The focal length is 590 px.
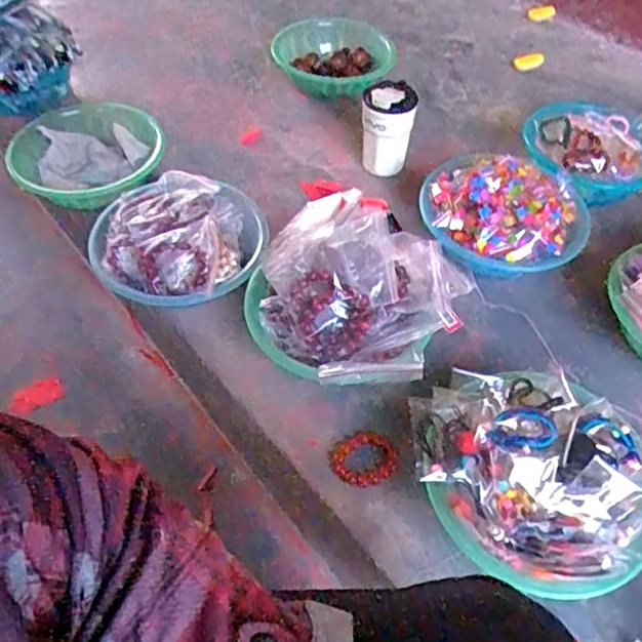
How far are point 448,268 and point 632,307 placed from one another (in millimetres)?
229

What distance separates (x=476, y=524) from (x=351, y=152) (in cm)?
64.7

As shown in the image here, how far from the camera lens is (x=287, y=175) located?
41.21 inches

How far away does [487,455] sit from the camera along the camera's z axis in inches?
23.99

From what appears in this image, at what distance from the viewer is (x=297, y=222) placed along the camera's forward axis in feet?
2.666

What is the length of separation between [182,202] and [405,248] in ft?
1.089

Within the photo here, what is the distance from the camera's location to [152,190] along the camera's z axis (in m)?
0.889

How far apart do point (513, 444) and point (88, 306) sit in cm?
90.4

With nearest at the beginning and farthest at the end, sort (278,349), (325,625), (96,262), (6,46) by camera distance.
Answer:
(325,625) < (278,349) < (96,262) < (6,46)

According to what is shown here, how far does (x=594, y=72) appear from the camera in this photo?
1242mm

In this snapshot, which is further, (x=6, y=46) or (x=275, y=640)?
(x=6, y=46)

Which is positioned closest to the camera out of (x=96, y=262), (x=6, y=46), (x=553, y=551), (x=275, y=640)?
(x=275, y=640)

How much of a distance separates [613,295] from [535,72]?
2.269 ft

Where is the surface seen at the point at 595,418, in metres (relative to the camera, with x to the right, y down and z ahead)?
(0.288, 0.103, 0.623)

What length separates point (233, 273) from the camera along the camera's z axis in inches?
31.60

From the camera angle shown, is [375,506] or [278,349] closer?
[375,506]

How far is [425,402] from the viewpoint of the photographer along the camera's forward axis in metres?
0.658

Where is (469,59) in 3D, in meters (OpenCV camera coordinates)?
(0.324, -0.571, 1.297)

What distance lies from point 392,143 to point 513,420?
53.8 cm

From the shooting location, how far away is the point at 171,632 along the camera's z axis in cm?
30.1

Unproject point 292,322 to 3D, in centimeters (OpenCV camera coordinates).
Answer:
(-3.5, 0.2, 73.8)

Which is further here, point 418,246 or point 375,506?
point 418,246

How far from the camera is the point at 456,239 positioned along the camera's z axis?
2.724 ft
